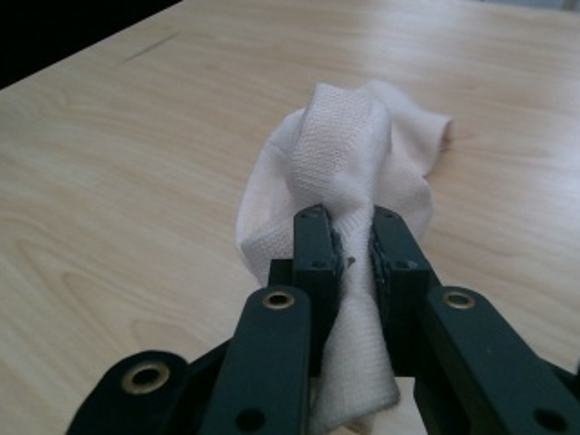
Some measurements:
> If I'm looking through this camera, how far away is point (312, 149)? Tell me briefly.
Its depth is about 109 millimeters.
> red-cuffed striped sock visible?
No
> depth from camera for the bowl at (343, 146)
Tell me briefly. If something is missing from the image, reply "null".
null
